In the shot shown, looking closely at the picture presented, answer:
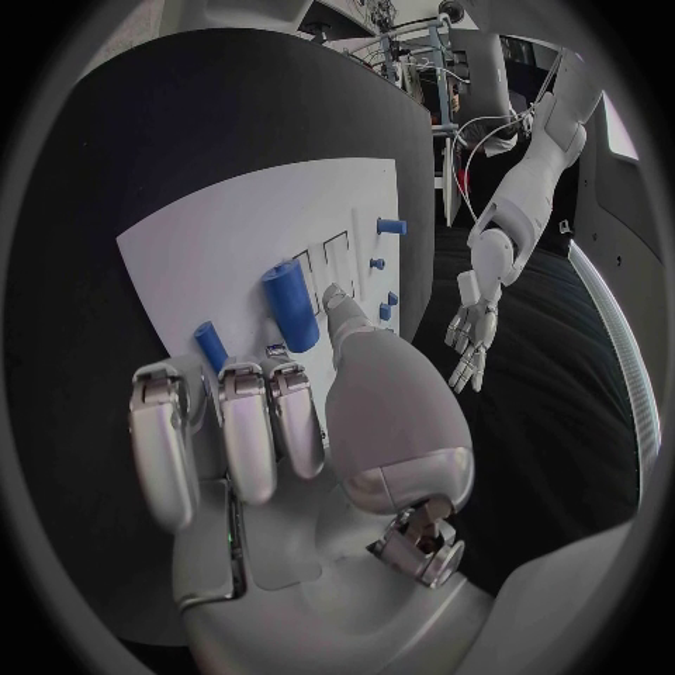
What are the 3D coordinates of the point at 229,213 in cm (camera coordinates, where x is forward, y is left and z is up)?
(11.7, 7.7, 7.4)

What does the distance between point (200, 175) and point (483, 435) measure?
0.991m

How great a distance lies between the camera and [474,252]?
0.261 meters

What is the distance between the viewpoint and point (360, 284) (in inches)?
10.50

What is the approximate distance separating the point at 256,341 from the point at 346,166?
0.194m

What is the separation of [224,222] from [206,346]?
0.073 m

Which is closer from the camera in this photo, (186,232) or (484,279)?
(186,232)

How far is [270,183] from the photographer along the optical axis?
0.136 meters

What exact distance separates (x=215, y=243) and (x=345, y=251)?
0.151 meters

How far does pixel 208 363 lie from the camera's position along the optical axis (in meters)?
0.126

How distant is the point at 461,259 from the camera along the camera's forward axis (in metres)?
1.440

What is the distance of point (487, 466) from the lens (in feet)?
1.750

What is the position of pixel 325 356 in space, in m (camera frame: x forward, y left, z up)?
(0.240, 0.009, -0.020)

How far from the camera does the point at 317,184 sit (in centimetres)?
17.1

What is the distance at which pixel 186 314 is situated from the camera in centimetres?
10.8

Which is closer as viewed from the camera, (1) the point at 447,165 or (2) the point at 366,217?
(2) the point at 366,217

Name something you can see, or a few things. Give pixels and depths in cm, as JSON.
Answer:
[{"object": "blue cylinder", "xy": [291, 304], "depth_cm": 13.3}]

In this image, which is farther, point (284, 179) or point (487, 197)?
point (487, 197)
